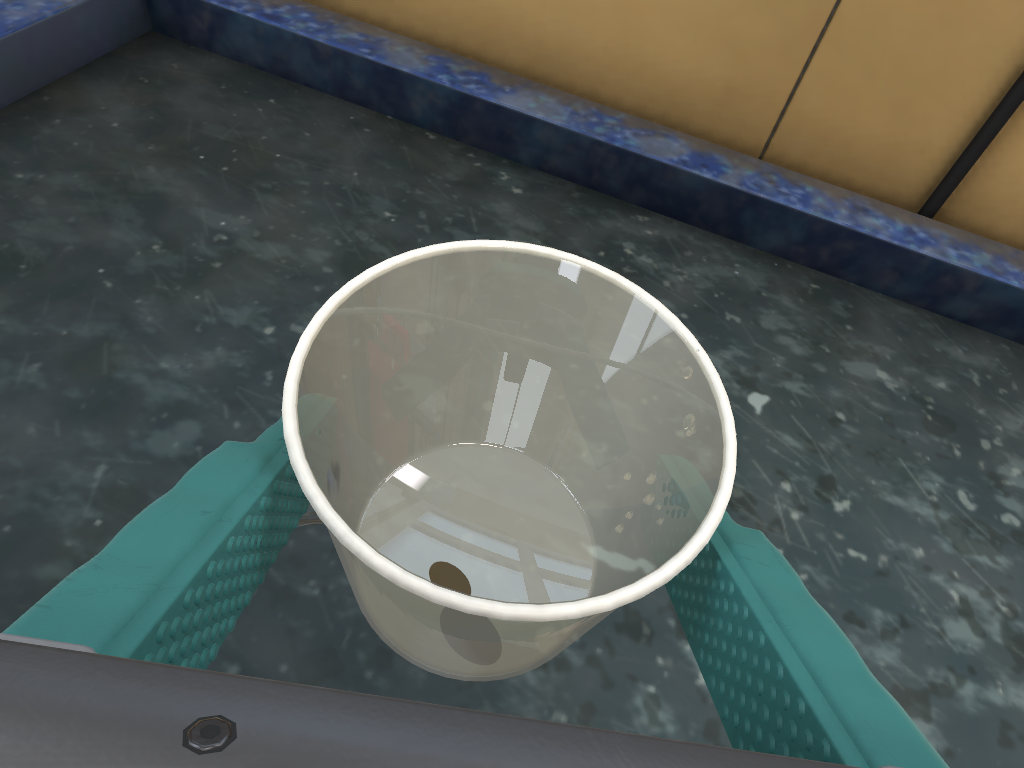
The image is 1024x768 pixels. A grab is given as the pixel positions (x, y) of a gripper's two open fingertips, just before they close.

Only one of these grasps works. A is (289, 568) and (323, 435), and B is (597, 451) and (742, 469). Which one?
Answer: B

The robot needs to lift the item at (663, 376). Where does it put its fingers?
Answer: [[580, 449], [752, 467]]

